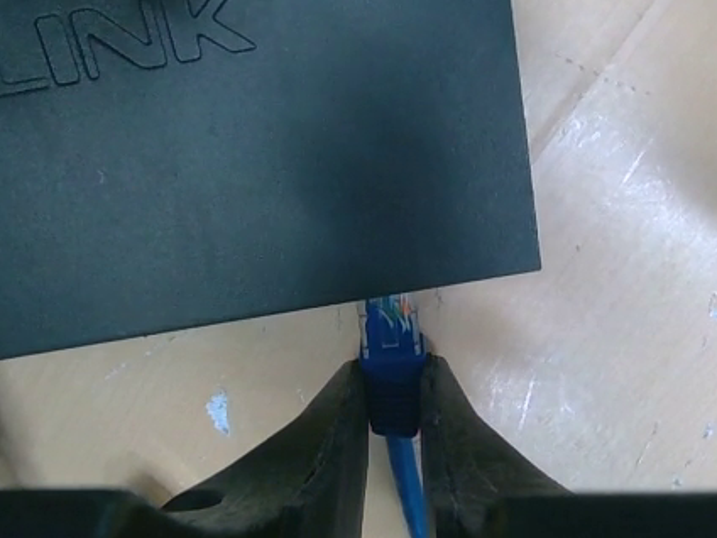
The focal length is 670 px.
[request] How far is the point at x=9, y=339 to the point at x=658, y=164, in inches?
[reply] Approximately 4.9 inches.
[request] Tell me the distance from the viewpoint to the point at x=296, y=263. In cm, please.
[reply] Estimated at 11.3 centimeters.
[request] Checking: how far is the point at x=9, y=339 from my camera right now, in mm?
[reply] About 121 millimeters.
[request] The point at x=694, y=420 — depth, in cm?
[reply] It's 14.8 centimeters away.
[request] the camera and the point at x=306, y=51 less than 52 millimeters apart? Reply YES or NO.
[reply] NO.
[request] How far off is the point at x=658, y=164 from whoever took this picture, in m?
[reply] Roughly 0.130 meters.
